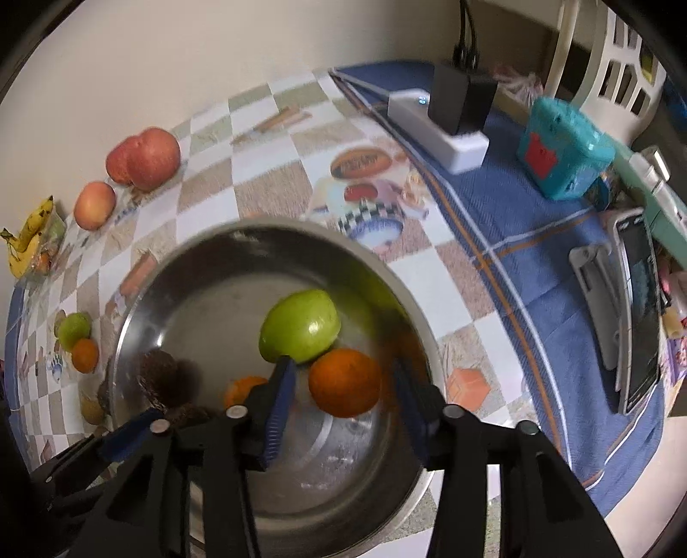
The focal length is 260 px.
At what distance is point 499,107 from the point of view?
0.25 meters

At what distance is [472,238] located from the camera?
178mm

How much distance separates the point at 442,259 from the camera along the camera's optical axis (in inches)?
6.98

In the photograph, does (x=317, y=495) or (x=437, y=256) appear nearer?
(x=317, y=495)

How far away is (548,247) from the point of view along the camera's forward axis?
6.75 inches

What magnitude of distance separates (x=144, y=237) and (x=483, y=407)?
1.097 feet

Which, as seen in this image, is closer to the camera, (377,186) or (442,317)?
(442,317)

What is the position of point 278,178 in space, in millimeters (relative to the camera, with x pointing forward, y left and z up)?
(211, 56, 102)

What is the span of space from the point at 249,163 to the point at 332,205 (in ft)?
0.35

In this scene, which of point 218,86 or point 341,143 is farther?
point 218,86

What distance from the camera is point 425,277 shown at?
17.5cm

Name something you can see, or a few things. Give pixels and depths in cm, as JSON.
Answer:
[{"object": "green fruit", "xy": [300, 323], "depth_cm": 13.9}, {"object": "bowl", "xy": [201, 266], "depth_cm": 17.9}, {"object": "power strip", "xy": [428, 134], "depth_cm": 20.5}]

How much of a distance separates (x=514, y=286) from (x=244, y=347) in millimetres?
196

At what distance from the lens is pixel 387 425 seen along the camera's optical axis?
0.467 feet

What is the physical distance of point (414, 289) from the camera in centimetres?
17.4

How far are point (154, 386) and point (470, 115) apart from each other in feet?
1.05

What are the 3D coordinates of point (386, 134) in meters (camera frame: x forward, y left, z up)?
(0.215, -0.042, 0.153)

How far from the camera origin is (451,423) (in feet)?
0.23
